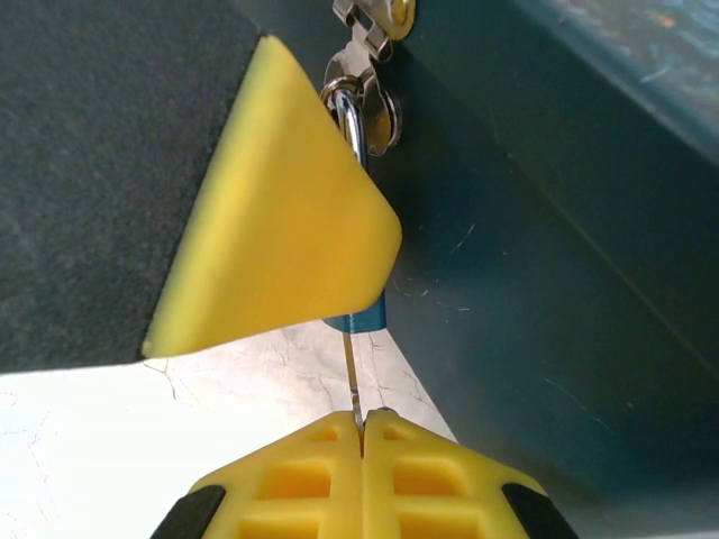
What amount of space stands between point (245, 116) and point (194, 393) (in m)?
0.143

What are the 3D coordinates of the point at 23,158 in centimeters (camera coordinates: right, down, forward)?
(-2.5, -0.8, 3.3)

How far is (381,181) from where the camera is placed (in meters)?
0.104

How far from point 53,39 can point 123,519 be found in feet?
0.541

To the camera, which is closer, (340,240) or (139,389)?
(340,240)

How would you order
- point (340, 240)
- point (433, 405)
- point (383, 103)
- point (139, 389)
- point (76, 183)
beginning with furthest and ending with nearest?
1. point (139, 389)
2. point (433, 405)
3. point (383, 103)
4. point (340, 240)
5. point (76, 183)

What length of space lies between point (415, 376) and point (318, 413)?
0.116 ft

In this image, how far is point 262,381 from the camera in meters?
0.159

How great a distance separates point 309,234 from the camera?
5.2 cm

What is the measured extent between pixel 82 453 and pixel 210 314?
15.7cm

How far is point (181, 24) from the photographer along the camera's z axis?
0.036 m

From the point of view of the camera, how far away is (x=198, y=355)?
0.549 feet

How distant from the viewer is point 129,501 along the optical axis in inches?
5.93

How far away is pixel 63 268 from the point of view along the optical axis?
3.6 centimetres

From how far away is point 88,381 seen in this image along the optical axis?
17.2 centimetres

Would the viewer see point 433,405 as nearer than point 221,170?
No

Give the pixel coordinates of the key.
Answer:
[352,376]

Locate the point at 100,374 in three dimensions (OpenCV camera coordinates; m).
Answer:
(-0.099, 0.041, 0.172)
